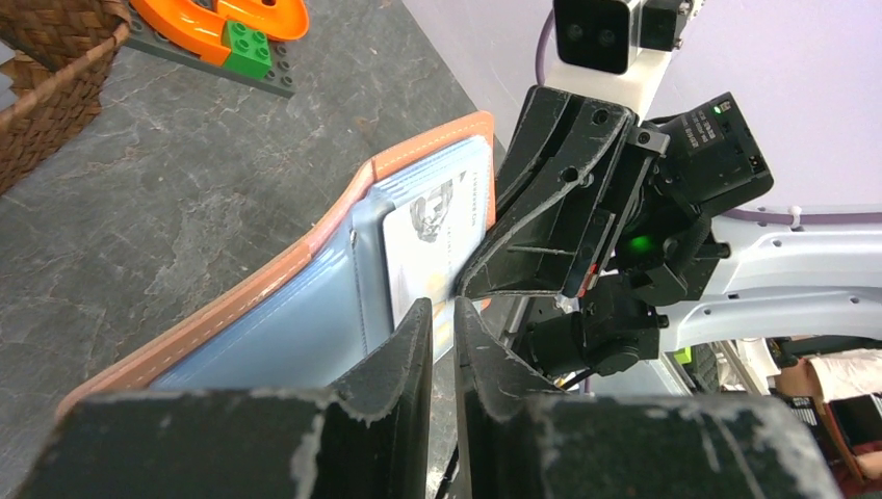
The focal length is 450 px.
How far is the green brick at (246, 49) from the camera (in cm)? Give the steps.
Real span ≈ 3.6 cm
Edges: (239, 73), (253, 31)
Apparent span = √((253 - 239)² + (73 - 31)²) = 44 px
Distance from the camera = focal length · real span / apparent span = 450 · 3.6 / 44 = 36.8 cm
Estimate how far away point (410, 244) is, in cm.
15.5
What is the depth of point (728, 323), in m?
0.394
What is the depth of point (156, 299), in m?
0.255
